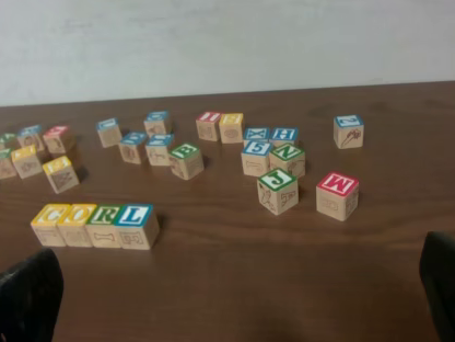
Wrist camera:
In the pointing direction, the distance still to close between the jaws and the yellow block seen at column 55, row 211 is 22.5 centimeters.
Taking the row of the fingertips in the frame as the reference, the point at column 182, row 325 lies below it.
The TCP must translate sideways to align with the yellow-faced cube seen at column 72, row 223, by 15.2 centimeters to the left.
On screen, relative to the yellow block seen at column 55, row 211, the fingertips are lower.
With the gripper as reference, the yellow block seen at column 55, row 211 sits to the left.
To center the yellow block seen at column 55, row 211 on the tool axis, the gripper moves 18.0 centimeters to the left and 14.1 centimeters down.
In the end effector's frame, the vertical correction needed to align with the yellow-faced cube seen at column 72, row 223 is 13.9 centimeters down.
